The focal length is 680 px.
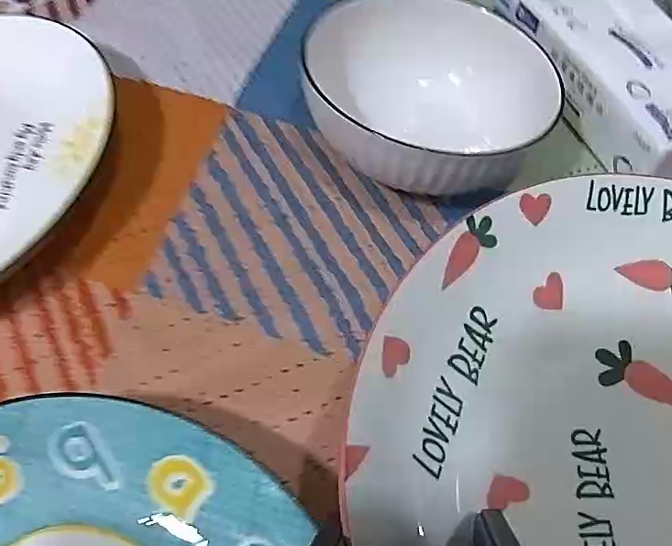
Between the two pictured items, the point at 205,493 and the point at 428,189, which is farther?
the point at 428,189

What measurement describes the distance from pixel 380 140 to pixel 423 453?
144 millimetres

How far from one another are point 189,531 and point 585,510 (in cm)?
13.0

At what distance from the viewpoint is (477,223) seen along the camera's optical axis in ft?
0.642

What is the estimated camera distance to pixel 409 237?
321mm

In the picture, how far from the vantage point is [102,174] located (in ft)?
1.071

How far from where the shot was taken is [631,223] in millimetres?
208

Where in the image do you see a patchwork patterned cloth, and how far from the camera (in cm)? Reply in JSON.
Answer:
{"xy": [182, 279], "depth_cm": 29.8}

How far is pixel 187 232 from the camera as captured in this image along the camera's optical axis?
31.2 cm

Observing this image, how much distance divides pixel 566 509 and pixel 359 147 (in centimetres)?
16.9

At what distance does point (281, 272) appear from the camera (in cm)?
30.4

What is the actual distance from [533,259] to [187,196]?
18.1cm

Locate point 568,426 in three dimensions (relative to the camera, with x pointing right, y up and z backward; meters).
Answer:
(0.067, -0.043, -0.186)

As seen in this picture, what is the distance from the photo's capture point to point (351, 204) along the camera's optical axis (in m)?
0.328

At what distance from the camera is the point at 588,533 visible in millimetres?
167

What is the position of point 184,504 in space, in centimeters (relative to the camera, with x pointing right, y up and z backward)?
(-5.3, -7.7, -22.0)

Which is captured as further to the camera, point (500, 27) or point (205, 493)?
point (500, 27)

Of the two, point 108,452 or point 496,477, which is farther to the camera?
point 108,452
